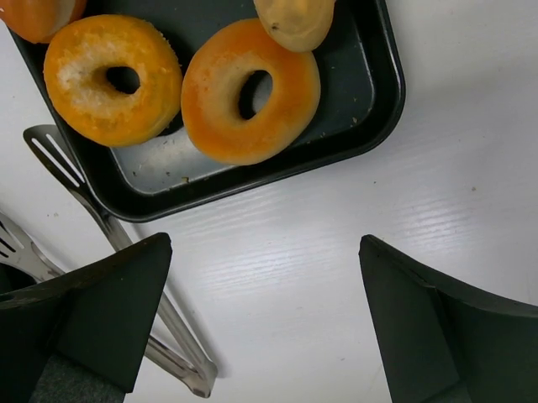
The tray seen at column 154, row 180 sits 157mm from the gripper's fingertips.
